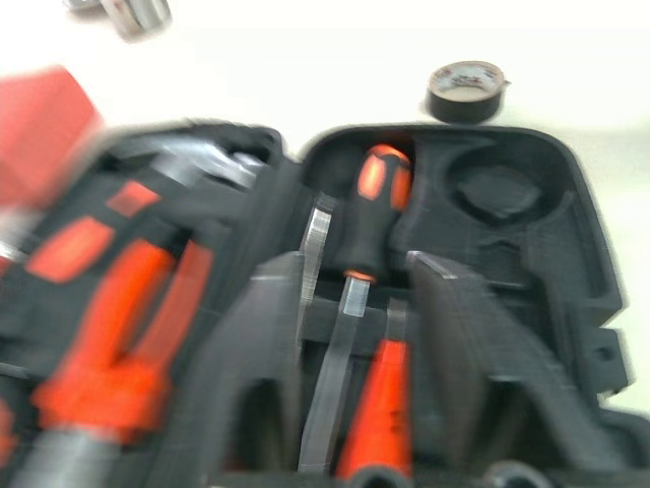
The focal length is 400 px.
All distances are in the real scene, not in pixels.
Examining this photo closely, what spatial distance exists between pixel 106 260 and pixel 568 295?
213mm

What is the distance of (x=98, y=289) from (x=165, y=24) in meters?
0.405

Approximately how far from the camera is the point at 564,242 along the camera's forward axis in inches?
6.65

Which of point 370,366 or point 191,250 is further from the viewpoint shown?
point 191,250

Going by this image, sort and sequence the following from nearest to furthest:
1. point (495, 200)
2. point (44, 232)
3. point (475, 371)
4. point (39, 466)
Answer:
point (475, 371)
point (39, 466)
point (495, 200)
point (44, 232)

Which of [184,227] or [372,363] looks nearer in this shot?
[372,363]

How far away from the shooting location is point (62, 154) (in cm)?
30.4

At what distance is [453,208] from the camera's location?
0.624ft

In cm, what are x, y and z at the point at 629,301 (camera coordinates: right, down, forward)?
(13.0, 2.3, 16.9)

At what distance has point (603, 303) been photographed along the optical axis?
0.475ft

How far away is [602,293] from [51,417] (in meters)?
0.222

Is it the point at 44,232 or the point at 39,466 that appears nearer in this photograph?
the point at 39,466

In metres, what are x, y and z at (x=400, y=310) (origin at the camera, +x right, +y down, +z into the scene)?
(0.031, 0.026, 0.164)

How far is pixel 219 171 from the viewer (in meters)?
0.245

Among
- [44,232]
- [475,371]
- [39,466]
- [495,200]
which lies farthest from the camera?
[44,232]

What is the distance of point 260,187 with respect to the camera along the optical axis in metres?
0.223

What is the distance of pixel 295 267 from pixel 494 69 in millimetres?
255

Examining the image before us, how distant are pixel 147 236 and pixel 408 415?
6.19 inches

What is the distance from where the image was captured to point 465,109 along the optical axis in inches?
10.19

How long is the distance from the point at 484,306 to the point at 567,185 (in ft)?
0.485

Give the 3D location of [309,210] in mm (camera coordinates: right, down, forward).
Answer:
(-7, -19, 210)

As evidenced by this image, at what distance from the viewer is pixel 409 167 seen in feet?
0.729

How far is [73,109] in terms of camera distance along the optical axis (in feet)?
1.059
